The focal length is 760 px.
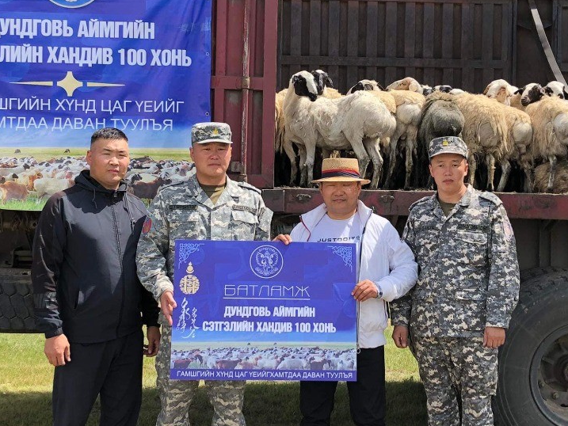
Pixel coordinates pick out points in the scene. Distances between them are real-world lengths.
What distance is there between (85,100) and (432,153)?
2.18 m

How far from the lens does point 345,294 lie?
3981mm

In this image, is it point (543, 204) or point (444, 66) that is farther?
point (444, 66)

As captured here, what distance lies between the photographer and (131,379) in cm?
414

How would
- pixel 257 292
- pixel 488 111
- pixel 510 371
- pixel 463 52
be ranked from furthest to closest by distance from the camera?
1. pixel 463 52
2. pixel 488 111
3. pixel 510 371
4. pixel 257 292

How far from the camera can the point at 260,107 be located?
4.92 meters

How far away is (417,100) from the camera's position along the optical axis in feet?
20.2

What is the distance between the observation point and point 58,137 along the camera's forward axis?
15.5ft

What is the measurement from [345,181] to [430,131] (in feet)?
6.66

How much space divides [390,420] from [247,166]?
260 cm

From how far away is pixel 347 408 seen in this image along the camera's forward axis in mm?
6476

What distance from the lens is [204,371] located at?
3893 millimetres

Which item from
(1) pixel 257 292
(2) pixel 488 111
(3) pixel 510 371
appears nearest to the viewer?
(1) pixel 257 292

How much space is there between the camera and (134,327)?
4086mm

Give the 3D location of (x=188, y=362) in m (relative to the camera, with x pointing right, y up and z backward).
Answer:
(-0.48, -0.76, -3.89)

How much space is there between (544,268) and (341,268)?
1.85m

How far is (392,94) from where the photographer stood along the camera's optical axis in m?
6.13

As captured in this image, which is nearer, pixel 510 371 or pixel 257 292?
pixel 257 292

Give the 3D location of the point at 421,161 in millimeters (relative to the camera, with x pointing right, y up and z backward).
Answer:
(1157, 430, -6347)

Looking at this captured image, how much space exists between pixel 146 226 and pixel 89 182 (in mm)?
406

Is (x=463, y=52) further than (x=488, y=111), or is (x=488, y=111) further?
(x=463, y=52)

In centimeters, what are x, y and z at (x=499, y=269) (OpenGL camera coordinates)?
(113, -30, -401)

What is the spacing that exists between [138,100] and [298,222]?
1.29 metres
